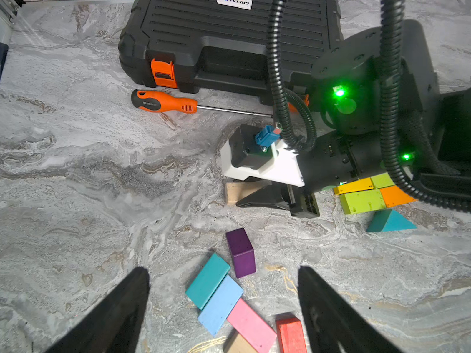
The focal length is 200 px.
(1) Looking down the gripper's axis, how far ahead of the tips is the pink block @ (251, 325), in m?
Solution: 0.075
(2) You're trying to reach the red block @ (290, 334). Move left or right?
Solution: right
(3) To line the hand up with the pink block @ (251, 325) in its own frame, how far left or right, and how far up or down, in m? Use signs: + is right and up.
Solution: (0.034, -0.192)
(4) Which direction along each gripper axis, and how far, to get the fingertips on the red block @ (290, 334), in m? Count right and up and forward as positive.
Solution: (0.084, -0.201, 0.070)
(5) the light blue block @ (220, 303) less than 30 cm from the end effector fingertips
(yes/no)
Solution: Yes.
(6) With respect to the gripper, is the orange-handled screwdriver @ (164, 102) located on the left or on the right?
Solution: left
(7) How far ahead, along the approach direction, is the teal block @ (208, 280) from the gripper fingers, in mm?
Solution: 108
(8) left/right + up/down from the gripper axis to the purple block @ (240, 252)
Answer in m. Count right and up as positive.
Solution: (0.022, -0.126)
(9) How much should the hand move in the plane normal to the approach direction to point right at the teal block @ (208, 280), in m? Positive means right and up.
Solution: (-0.021, -0.155)
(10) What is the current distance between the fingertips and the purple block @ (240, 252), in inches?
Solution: 7.0
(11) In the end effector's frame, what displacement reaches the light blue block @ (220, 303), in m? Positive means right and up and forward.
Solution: (-0.005, -0.174, 0.090)
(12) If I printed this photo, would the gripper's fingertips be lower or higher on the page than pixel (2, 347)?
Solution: Higher.
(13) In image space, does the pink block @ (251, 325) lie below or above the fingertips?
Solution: Below.
